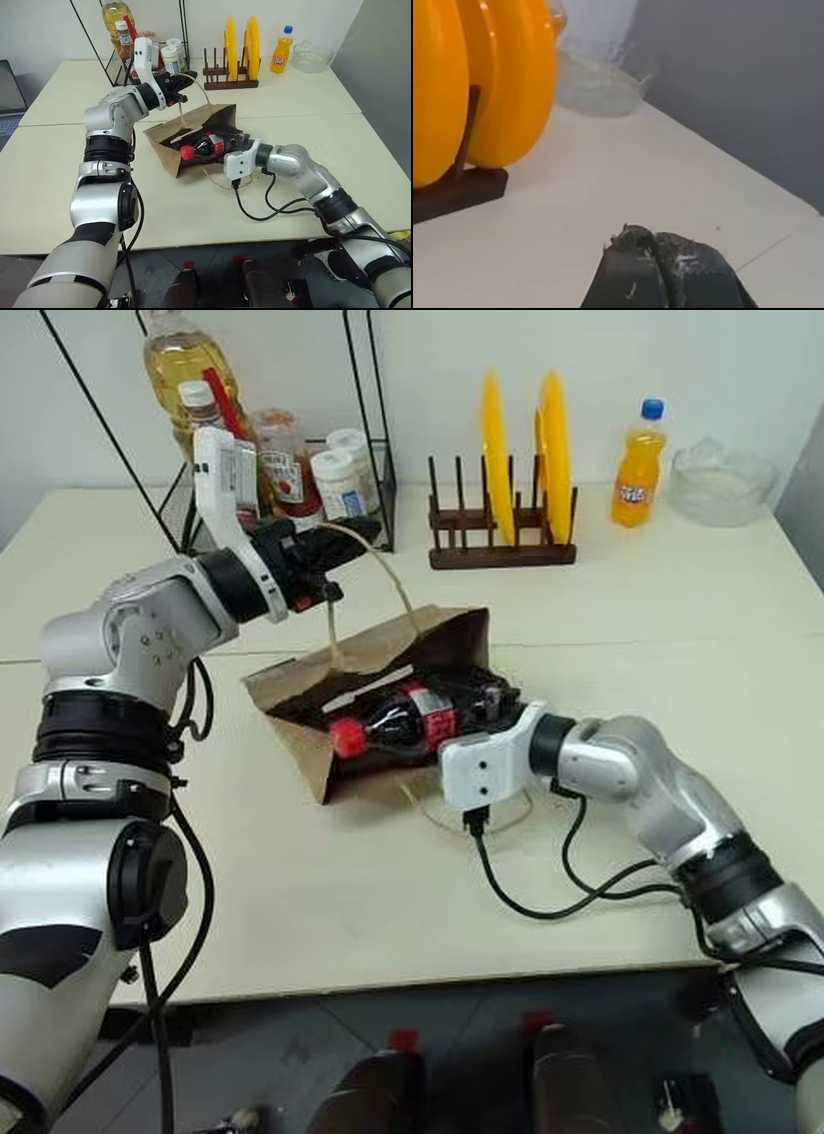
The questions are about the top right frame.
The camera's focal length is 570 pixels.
Input: Seen from the camera, which is farther off, the spot at pixel <483, 143> or the spot at pixel <745, 254>?
A) the spot at pixel <483, 143>
B) the spot at pixel <745, 254>
Output: B
Input: the spot at pixel <491, 189> further from lens than the spot at pixel <494, 61>
A) No
B) Yes
Output: B
Input: Check: the spot at pixel <480, 90> nearer than 80 cm to camera?
A) No
B) Yes
Output: B
Input: Distance of the spot at pixel <489, 119> from the lens?
A) 59 cm
B) 41 cm
C) 29 cm
Output: B
Input: The spot at pixel <494, 61> is how far from the spot at pixel <480, 90>?
A) 3 cm
B) 5 cm
Output: A
